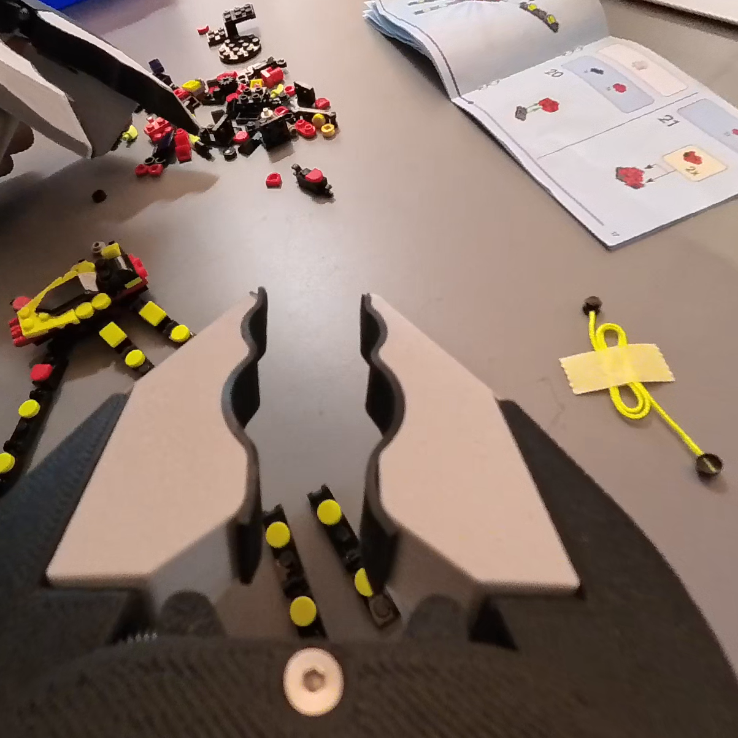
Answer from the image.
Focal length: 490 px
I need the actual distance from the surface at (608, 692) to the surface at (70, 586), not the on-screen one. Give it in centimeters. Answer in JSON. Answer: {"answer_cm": 6}
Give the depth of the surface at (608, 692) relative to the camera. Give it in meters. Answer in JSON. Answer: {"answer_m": 0.06}
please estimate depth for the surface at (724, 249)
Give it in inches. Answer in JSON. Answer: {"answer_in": 8}
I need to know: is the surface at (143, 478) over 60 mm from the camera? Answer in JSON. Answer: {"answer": true}
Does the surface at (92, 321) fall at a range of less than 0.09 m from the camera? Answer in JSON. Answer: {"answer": false}
